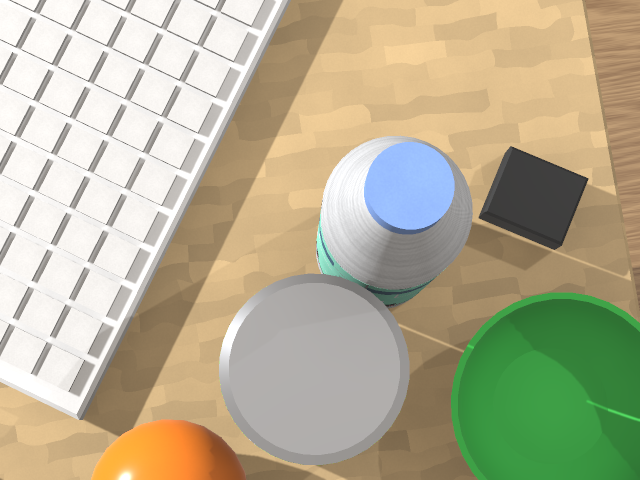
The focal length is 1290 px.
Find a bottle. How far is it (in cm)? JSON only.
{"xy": [393, 217], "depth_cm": 43.5}
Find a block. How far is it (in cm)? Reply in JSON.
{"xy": [533, 198], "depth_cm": 59.9}
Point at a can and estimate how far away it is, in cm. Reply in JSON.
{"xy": [314, 369], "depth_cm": 49.7}
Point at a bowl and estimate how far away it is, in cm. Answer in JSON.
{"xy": [551, 392], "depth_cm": 60.3}
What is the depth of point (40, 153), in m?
0.602
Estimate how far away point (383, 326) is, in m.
0.499
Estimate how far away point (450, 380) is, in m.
0.607
